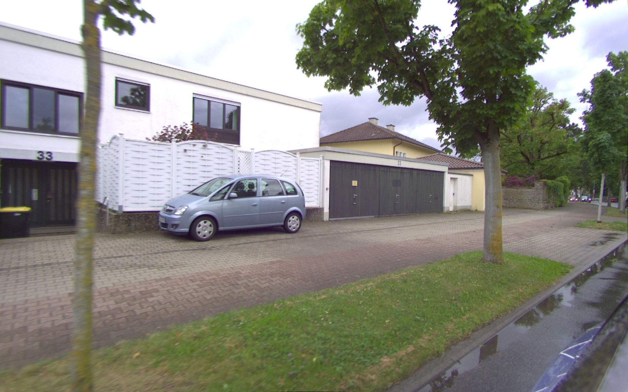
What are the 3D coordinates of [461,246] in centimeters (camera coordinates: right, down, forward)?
(376, 131, 807)

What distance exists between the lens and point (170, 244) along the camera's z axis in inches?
275

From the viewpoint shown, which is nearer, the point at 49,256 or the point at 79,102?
the point at 49,256

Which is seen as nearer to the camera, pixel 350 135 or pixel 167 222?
pixel 167 222

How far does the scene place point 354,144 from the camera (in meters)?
34.4

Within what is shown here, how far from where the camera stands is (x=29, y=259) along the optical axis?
18.0 feet

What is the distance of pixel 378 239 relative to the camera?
8558mm

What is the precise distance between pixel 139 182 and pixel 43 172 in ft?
20.8

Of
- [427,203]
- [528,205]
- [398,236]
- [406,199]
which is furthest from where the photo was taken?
[528,205]

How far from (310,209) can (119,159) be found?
6.41 metres

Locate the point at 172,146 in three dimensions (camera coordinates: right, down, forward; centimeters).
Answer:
(-382, -122, 902)

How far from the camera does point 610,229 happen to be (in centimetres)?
1317

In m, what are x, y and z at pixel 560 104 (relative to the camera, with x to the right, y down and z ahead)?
(23.53, -7.95, 30.52)

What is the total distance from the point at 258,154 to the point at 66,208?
313 inches

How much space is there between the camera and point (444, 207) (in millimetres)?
18788

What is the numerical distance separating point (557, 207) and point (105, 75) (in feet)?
106

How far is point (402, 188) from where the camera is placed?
16081mm

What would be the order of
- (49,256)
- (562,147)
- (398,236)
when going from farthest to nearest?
(562,147) > (398,236) > (49,256)

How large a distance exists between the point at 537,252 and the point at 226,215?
763 centimetres

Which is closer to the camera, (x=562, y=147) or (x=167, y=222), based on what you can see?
(x=167, y=222)

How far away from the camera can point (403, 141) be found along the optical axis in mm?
33892

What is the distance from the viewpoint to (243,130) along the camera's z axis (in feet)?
56.0

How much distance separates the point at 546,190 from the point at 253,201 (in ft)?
82.1
